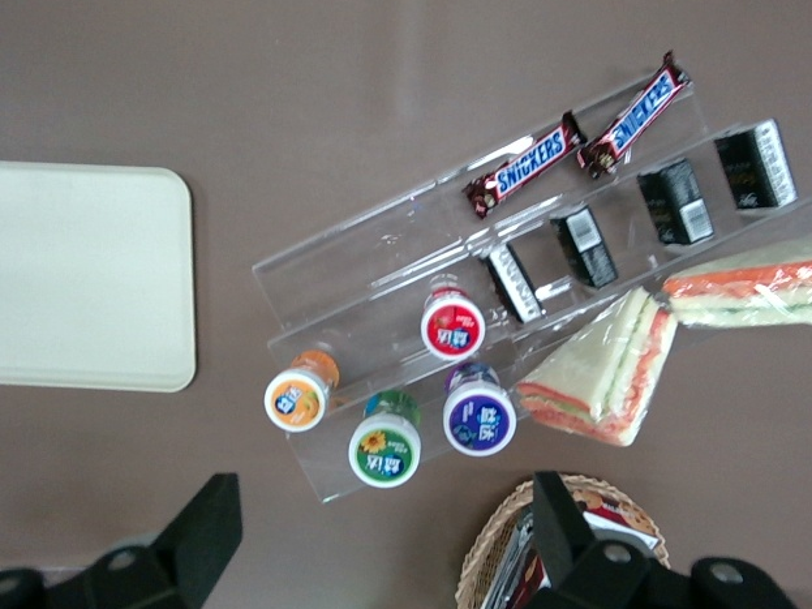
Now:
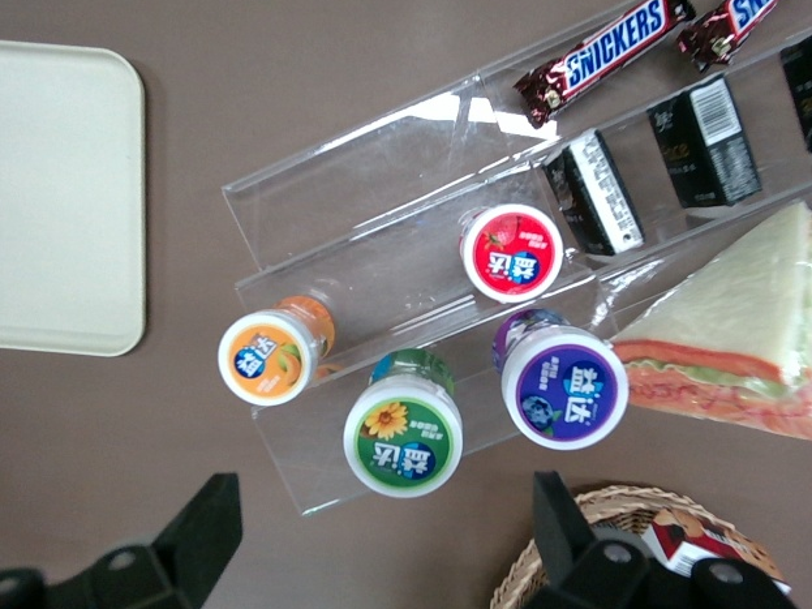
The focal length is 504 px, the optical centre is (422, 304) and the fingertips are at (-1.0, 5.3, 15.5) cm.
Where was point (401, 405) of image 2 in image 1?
[382, 433]
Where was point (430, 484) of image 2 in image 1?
[401, 478]
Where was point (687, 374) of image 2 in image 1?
[557, 407]
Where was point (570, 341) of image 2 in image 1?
[480, 392]
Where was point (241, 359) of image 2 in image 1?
[279, 402]
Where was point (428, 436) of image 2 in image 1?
[398, 450]
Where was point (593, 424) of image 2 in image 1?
[496, 440]
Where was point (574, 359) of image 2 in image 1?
[482, 402]
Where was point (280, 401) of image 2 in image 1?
[306, 428]
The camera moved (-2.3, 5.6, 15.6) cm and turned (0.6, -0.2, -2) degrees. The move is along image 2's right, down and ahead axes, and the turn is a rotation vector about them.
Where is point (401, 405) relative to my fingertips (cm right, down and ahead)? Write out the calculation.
In image 1: (382, 433)
Lens distortion: small
Without the rotation = (382, 433) rotated by (-0.6, 0.2, 2) degrees = (379, 437)
Shift in y = 437 - 405 = 32 px
Pixels from centre = 437 - 304 = 133 px
Depth = (focal length * move down - pixels from centre * move ahead) / shift = (504 * 5.6 - 133 * 15.6) / 32 = (2822.4 - 2074.8) / 32 = 747.6 / 32 = 23.4 cm
Right of the camera = (x - centre x) * depth / focal length = (401 - 422) * 23.4 / 504 = -1.0 cm
Down from the camera = (y - centre y) * depth / focal length = (405 - 304) * 23.4 / 504 = 4.7 cm
Offset = (right, down, depth) - fingertips = (-1.0, 4.7, 23.4) - (-1.0, 5.3, 15.5) = (0.0, -0.6, 7.9) cm
Would closing now pinch that exact spot? no
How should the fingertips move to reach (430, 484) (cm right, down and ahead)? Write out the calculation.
In image 1: (401, 478)
Lens distortion: small
Without the rotation = (401, 478) rotated by (-0.6, 0.2, 2) degrees = (397, 483)
Shift in x = 397 - 430 = -33 px
Pixels from centre = 397 - 422 = -25 px
Depth = (focal length * move right - pixels from centre * move ahead) / shift = (504 * (-2.3) - (-25) * 15.6) / (-33) = (-1159.2 - (-390)) / (-33) = -769.2 / (-33) = 23.3 cm
Right of the camera = (x - centre x) * depth / focal length = (430 - 422) * 23.3 / 504 = 0.4 cm
Down from the camera = (y - centre y) * depth / focal length = (484 - 304) * 23.3 / 504 = 8.3 cm
Offset = (right, down, depth) - fingertips = (0.4, 8.3, 23.3) - (-1.0, 5.3, 15.5) = (1.4, 3.0, 7.8) cm
Would closing now pinch that exact spot? no
